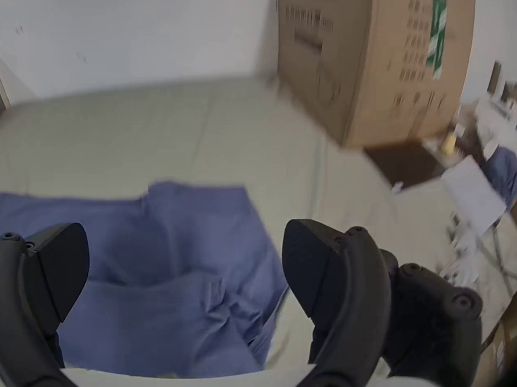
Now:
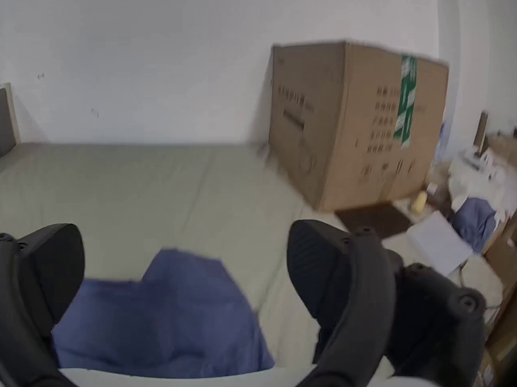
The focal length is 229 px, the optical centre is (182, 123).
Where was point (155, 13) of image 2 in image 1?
out of view
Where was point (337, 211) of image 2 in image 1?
[366, 148]
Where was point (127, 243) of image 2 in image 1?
[120, 201]
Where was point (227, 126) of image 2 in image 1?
[230, 56]
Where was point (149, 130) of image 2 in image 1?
[143, 68]
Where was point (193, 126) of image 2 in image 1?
[191, 59]
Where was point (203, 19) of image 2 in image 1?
out of view
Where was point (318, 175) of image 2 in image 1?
[344, 104]
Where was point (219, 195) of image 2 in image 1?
[228, 133]
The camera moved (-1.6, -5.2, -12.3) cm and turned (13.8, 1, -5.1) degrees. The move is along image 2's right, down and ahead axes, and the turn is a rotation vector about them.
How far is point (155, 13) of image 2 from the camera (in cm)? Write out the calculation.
Match in image 1: out of view, so can't triangulate
Depth ≈ 102.6 cm
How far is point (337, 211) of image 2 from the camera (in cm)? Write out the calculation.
Match in image 1: (366, 148)
Lens distortion: too large to triangulate
Depth ≈ 57.8 cm
